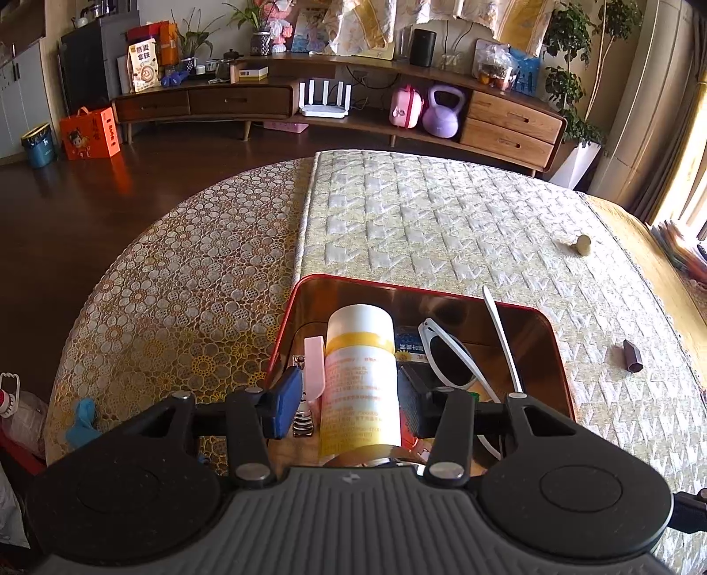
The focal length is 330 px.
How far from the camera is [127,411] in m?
0.198

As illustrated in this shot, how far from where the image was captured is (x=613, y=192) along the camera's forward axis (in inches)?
54.04

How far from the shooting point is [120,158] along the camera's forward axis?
1.488 meters

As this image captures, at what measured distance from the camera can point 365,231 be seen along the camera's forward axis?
35.5 centimetres

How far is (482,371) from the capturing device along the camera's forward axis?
243mm

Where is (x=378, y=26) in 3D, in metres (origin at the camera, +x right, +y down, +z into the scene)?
(0.144, -1.319, 1.232)

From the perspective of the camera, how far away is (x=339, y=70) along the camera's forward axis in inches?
57.46

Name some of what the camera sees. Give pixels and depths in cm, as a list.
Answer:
- white-and-yellow bottle (359, 380): 18.0 cm
- red tin (553, 350): 19.7 cm

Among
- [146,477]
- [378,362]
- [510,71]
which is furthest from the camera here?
[510,71]

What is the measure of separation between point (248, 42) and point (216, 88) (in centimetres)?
36.2

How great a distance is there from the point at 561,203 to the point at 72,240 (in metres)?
1.643

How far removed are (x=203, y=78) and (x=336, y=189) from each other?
1676mm

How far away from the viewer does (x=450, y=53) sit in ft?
4.577

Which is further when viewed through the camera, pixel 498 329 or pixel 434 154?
pixel 434 154

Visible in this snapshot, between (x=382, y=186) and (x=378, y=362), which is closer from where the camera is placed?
(x=378, y=362)

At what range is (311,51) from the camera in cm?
140.6

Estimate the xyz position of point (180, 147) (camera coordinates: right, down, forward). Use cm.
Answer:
(-94.6, -82.1, 154.8)

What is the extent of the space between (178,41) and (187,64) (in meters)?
0.208
